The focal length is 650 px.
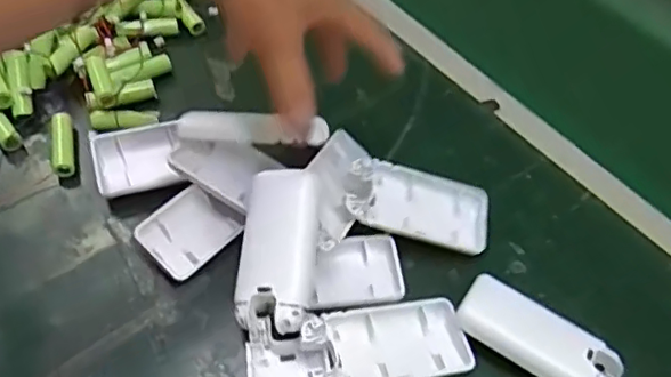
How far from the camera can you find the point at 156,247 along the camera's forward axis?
39.7 cm

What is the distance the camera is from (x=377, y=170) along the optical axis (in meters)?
0.421

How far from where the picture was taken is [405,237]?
410 millimetres

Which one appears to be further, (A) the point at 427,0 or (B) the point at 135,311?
(A) the point at 427,0

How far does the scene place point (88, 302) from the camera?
0.391 m

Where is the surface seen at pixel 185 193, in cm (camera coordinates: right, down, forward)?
(-9.7, 0.3, 42.1)

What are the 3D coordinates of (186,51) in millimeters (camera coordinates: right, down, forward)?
(-123, -112, 536)

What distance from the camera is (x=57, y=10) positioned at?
26.5cm

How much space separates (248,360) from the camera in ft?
1.186

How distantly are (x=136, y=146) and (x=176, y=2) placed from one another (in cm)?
15.8

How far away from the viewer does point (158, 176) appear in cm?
43.6

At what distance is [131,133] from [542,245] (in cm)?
28.8

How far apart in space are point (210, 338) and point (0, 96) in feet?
0.797

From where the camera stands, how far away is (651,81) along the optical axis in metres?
0.642

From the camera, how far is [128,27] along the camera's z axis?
0.519 meters

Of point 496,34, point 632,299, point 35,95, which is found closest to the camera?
point 632,299

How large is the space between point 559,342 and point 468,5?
474 mm

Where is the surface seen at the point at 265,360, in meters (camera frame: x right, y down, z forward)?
(-0.040, 0.097, 0.367)

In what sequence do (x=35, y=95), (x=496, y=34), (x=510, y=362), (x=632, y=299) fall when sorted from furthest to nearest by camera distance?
(x=496, y=34) → (x=35, y=95) → (x=632, y=299) → (x=510, y=362)

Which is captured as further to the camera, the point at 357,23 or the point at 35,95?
the point at 35,95

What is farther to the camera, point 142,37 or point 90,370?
point 142,37

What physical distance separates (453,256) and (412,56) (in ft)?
0.600

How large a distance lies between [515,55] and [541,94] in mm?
52
